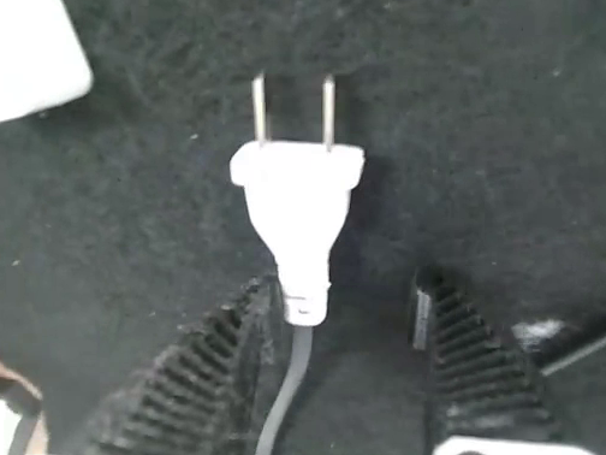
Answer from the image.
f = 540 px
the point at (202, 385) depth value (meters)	0.094
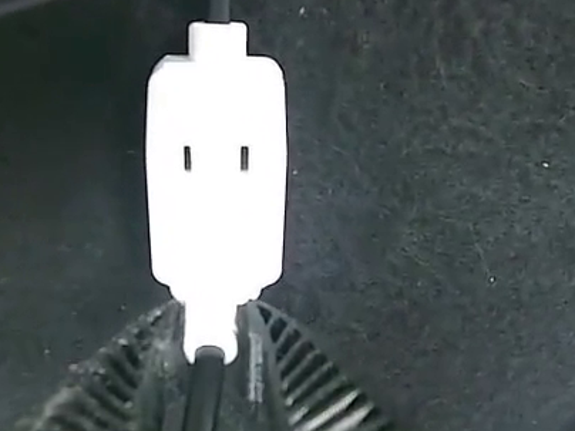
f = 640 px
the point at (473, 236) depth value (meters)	0.168
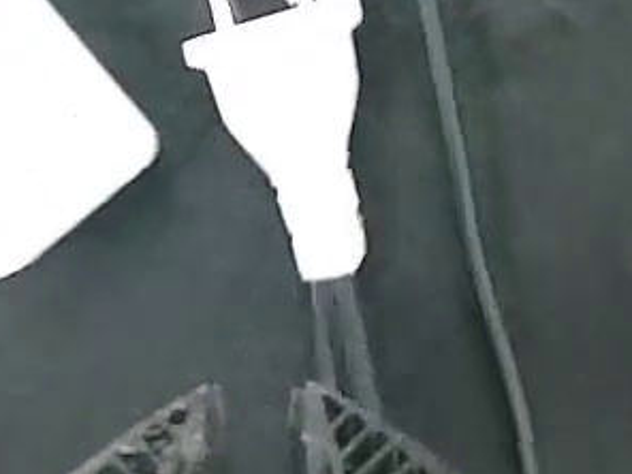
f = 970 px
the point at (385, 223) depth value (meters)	0.164
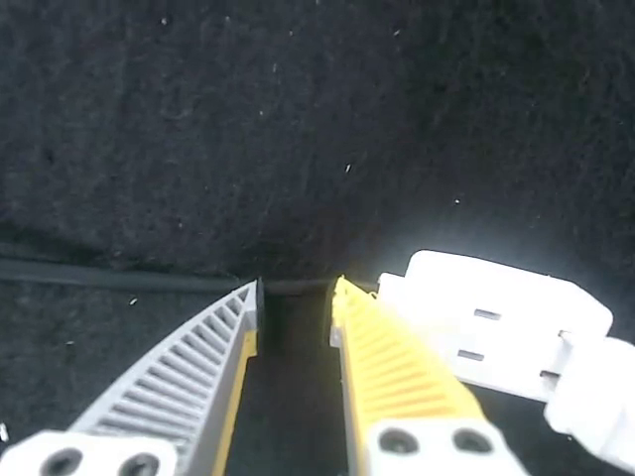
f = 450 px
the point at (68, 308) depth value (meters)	0.111
